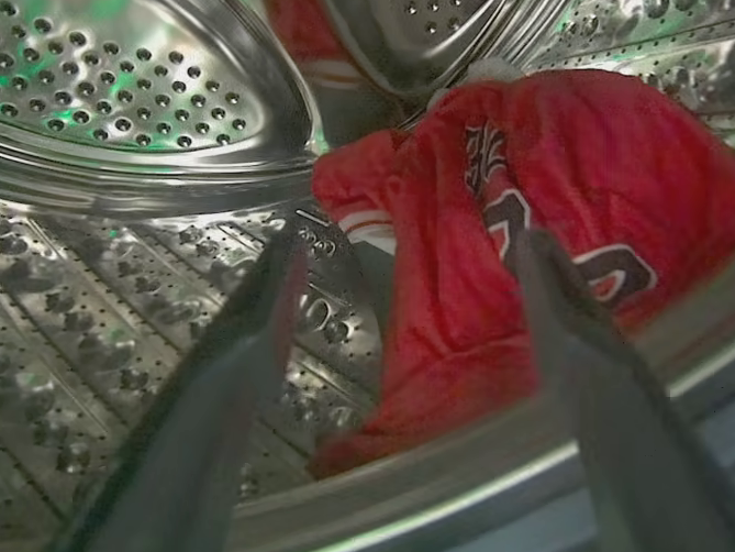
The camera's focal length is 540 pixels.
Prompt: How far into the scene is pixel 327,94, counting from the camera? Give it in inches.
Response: Roughly 15.2 in from the viewpoint.

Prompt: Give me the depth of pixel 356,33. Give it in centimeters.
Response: Maybe 35.9 cm.

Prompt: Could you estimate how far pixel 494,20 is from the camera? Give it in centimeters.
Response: It's 35.9 cm away.

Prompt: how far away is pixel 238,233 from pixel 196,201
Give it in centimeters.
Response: The distance is about 3.9 cm.

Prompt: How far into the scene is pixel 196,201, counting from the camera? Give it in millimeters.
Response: 379 mm from the camera.

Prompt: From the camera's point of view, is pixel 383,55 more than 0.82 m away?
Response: No.

